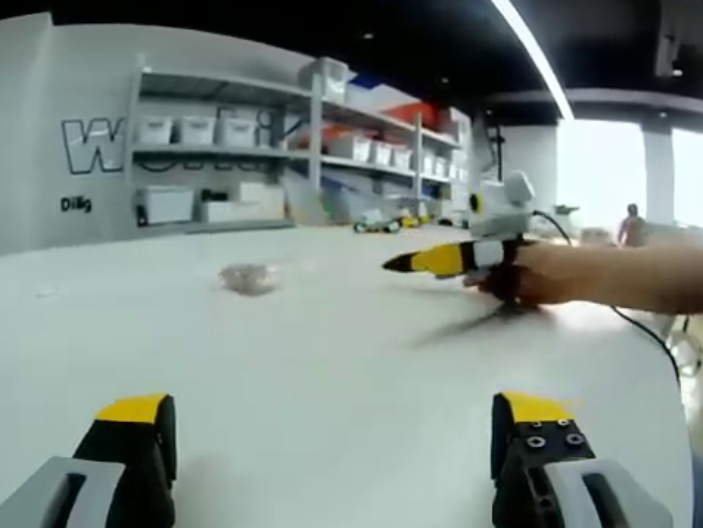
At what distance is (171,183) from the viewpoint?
7.642 feet

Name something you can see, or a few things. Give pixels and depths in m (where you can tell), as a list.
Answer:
- white table (327, 351): 0.238 m
- small clear resealable bag (251, 278)
- black cable (660, 341)

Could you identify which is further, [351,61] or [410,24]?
[351,61]

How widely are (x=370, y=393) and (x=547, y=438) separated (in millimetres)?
131

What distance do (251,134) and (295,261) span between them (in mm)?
2119

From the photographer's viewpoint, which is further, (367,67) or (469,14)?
(367,67)

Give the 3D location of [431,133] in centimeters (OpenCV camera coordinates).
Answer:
(99.4, -159.9, 352.7)

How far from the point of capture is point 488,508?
0.091m

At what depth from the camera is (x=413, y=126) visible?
10.985ft

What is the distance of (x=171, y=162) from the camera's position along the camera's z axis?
229.1 cm

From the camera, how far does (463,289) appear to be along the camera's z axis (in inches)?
16.71

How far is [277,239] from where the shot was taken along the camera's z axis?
0.907 meters

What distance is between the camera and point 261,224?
2.442 meters

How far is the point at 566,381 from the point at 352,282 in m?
0.319

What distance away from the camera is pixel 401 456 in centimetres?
13.0

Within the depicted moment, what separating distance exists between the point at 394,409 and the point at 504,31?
3.780m

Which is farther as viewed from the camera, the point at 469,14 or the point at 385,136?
the point at 385,136

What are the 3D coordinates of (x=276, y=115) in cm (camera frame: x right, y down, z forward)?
(-73.9, -149.0, 282.3)
